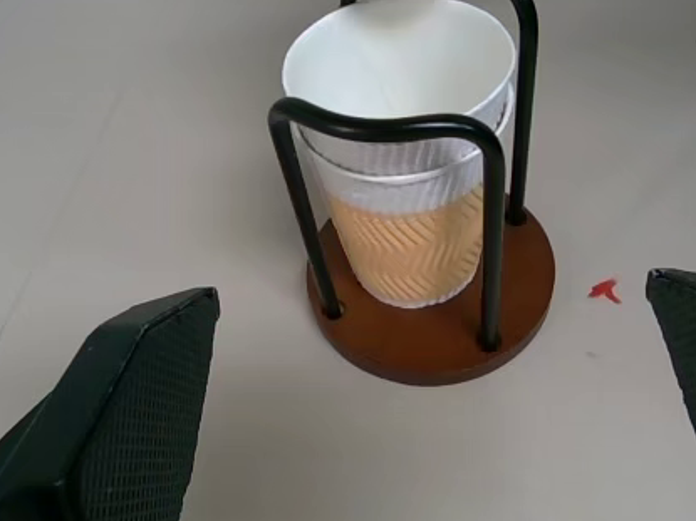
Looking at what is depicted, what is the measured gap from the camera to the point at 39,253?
315 millimetres

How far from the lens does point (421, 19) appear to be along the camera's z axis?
0.221 meters

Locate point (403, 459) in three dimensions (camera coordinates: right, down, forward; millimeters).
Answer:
(20, 71, 241)

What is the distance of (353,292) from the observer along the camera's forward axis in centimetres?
27.1

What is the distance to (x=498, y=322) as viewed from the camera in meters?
0.256

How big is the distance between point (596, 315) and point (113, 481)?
22.9 cm

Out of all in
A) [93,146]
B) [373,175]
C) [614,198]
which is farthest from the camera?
[93,146]

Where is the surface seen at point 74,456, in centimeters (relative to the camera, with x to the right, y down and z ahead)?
(-2.6, 1.8, 6.3)

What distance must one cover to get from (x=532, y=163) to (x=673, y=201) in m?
0.063

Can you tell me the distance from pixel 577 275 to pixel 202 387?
8.28 inches

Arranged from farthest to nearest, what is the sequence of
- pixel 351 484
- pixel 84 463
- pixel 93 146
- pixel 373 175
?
pixel 93 146, pixel 351 484, pixel 373 175, pixel 84 463

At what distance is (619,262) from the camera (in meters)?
0.274

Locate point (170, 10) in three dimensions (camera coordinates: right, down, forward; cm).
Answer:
(-11.4, -16.1, 41.6)

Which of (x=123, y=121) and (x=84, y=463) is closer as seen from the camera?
(x=84, y=463)

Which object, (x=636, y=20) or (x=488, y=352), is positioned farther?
(x=636, y=20)

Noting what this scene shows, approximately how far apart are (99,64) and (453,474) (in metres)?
0.313

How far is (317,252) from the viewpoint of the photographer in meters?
0.233

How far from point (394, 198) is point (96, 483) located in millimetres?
148

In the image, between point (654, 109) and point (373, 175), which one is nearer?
point (373, 175)

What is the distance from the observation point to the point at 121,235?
314 mm

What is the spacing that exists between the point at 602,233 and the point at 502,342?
0.075 meters

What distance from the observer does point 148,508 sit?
0.252ft

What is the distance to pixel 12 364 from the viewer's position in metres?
0.284
